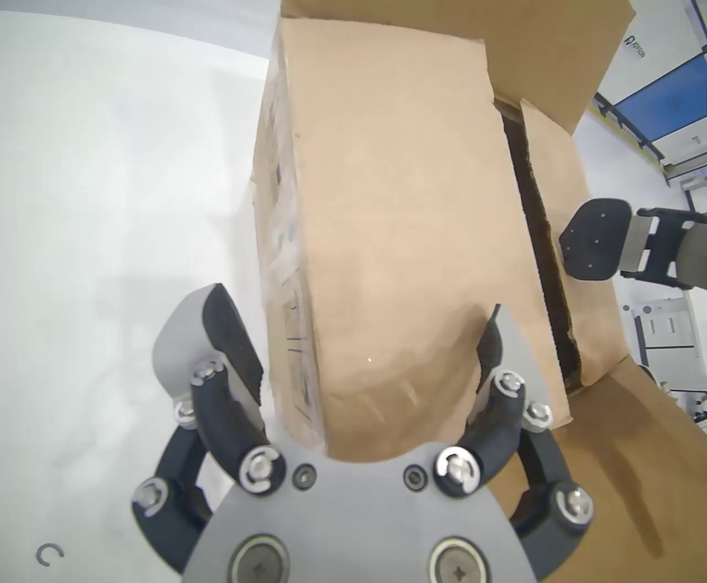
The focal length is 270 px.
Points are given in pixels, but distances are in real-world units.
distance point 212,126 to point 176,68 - 0.071 metres
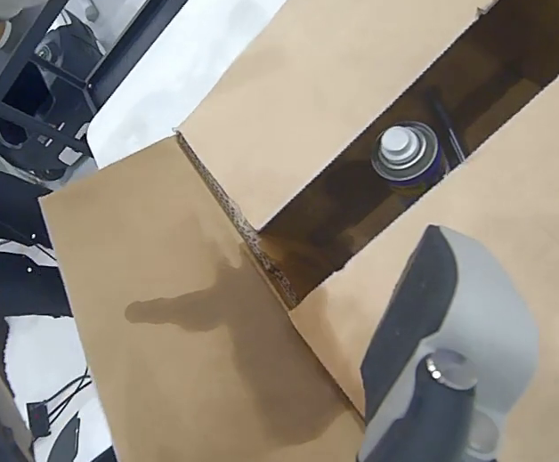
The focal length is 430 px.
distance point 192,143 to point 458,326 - 0.274 metres
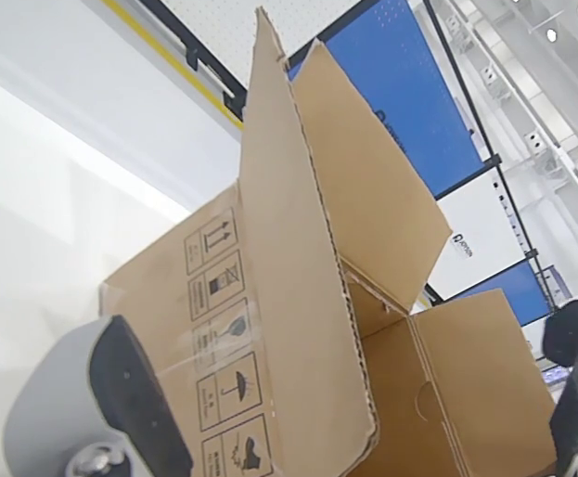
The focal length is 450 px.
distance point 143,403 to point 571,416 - 0.099 metres
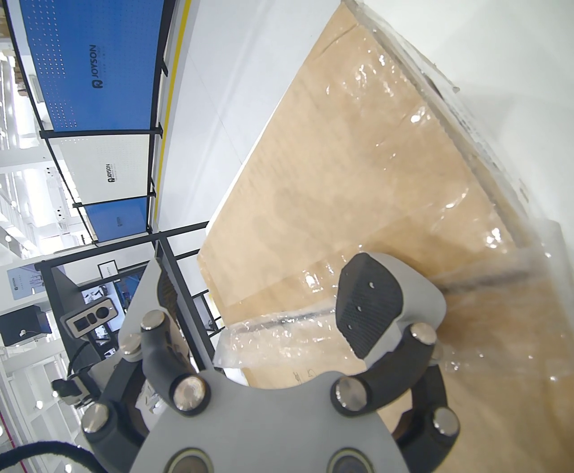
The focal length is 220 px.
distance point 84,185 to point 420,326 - 3.428 metres
